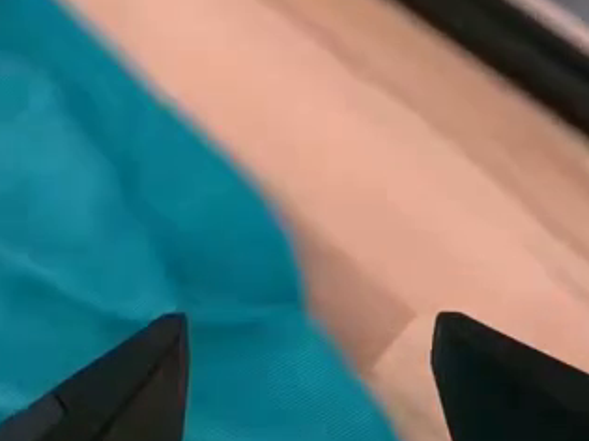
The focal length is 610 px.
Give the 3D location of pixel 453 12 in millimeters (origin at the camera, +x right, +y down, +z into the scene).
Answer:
(65, -85, 254)

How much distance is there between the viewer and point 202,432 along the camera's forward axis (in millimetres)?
210

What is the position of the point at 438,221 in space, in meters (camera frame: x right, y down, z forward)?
(0.055, 0.001, 0.235)

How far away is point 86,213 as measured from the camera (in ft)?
0.777

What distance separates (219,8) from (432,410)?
18.8 centimetres

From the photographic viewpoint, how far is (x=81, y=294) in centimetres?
22.7

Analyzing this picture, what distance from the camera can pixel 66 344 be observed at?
0.726 feet

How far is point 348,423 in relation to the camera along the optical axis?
212mm

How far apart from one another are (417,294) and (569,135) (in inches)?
3.55

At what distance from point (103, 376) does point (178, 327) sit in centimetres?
2.3

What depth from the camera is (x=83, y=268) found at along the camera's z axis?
9.06 inches

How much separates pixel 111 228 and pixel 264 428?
0.317ft

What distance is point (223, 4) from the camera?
0.268 metres

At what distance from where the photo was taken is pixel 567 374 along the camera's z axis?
0.080m

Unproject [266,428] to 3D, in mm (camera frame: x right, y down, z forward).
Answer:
(-10, 74, 211)

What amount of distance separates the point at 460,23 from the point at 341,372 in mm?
149

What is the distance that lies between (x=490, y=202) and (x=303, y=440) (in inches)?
4.49

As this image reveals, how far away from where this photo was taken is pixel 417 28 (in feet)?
0.860
